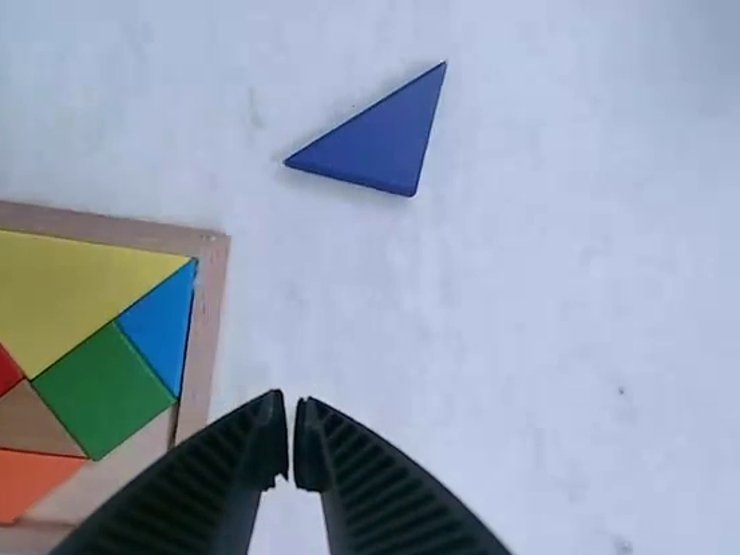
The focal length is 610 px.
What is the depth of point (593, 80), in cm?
22.5
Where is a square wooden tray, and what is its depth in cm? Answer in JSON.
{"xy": [212, 351], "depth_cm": 22.2}
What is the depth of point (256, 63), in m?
0.220
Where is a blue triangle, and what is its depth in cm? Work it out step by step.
Location: (378, 135)
Edges: (363, 111), (414, 194)
Span in the image = √((414 - 363)² + (194 - 111)²) = 97 px
Physical span ≈ 3.5 cm
Depth = focal length · physical span / span in the image = 610 · 3.5 / 97 = 22.0 cm
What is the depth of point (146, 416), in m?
0.222
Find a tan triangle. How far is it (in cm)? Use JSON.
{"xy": [16, 423], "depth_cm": 21.8}
